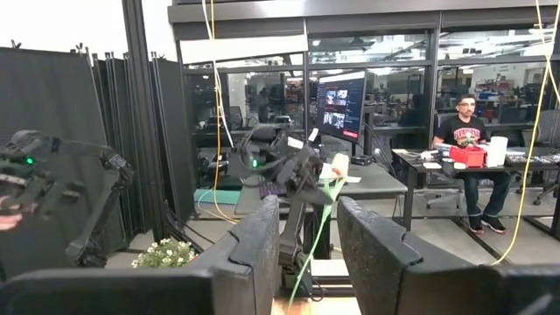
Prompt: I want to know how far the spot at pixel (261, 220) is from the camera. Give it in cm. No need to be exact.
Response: 8 centimeters

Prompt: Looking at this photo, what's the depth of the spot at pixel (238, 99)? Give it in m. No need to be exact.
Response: 3.71 meters

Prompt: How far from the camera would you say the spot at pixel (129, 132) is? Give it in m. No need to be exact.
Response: 2.72 meters

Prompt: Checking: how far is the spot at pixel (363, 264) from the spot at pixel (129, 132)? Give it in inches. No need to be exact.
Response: 121 inches

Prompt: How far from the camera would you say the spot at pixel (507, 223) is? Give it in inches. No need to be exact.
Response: 119 inches

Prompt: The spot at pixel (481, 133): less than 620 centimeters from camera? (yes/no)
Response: yes

